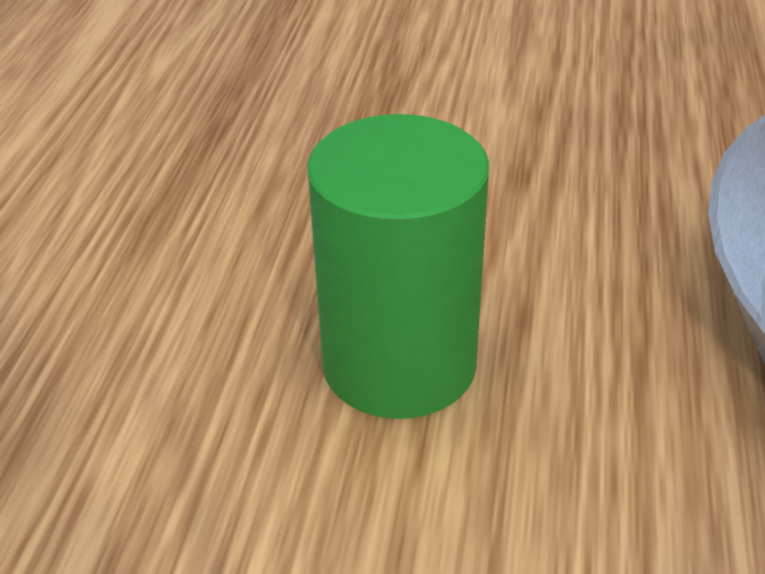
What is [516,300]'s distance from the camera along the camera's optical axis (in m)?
0.397

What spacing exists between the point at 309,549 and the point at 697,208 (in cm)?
23.1

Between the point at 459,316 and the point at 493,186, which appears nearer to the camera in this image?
the point at 459,316

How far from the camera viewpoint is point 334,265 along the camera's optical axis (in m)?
0.317

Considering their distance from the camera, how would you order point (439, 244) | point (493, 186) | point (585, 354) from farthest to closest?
point (493, 186)
point (585, 354)
point (439, 244)

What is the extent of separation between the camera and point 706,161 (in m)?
0.465

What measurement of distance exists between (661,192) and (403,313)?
179 mm

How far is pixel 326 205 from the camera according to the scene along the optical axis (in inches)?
11.96

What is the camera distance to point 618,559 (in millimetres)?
310

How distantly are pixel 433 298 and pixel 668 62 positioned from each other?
0.915 feet

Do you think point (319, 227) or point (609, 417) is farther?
point (609, 417)

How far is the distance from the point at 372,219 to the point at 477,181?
0.035 meters

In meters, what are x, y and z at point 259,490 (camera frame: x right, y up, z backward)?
(-0.039, -0.065, -0.331)

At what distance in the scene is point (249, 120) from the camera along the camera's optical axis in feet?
1.631

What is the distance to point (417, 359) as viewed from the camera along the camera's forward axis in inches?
13.12

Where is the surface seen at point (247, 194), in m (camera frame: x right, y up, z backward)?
(-0.059, 0.040, -0.451)

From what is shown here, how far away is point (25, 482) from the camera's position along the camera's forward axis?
0.335 meters
